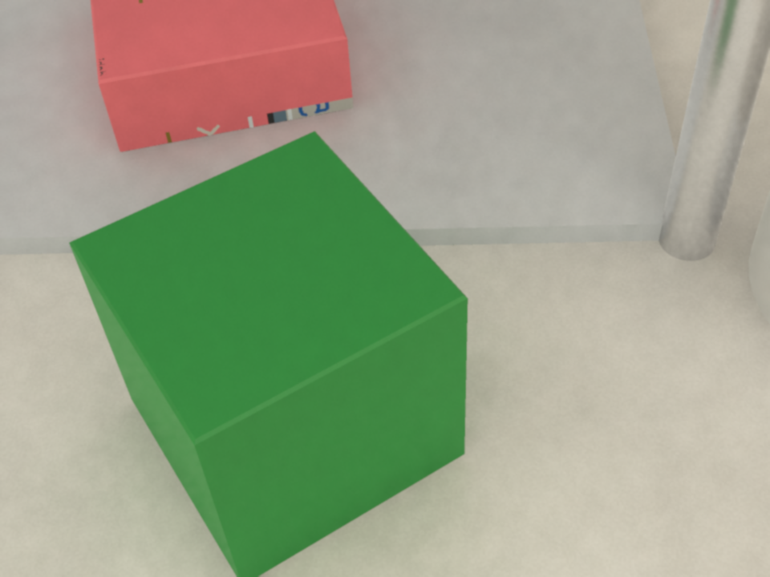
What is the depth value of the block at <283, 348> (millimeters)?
I'd estimate 216 mm.
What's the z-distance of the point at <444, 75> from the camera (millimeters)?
Estimated at 355 mm.
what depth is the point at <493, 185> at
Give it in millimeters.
Roughly 321 mm.
